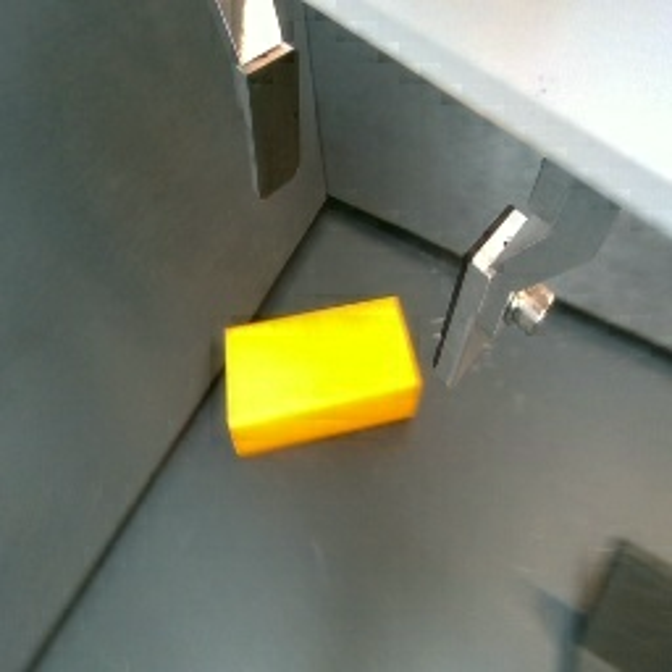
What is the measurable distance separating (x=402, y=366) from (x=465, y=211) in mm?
112

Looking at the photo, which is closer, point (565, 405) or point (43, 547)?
point (43, 547)

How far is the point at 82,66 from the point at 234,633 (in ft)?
0.725

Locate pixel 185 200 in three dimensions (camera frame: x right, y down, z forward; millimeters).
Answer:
(-82, -60, 236)

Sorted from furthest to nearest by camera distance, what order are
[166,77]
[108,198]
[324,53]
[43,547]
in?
1. [324,53]
2. [166,77]
3. [108,198]
4. [43,547]

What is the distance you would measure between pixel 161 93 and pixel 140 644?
0.702 feet

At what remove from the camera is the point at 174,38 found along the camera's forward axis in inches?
9.38

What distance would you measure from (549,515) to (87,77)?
0.291m

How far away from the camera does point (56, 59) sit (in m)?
0.198

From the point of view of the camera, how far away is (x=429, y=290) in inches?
11.07

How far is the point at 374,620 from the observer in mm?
190

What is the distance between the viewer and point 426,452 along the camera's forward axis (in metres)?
0.227

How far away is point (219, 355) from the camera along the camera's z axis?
24.3 centimetres

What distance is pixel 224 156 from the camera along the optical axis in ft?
0.836

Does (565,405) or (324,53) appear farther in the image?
(324,53)

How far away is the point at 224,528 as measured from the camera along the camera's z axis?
0.209 metres

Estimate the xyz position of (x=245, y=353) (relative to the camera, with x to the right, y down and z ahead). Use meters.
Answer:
(-0.045, 0.006, 0.224)

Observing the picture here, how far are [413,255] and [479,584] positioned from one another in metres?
0.167

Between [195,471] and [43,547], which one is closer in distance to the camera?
[43,547]

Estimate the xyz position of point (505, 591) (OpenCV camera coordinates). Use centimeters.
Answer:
(8.5, 9.1, 19.5)

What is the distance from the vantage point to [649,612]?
16.7cm

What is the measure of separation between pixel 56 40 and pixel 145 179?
2.37 inches

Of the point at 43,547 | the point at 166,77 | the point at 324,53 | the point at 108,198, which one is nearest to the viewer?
the point at 43,547
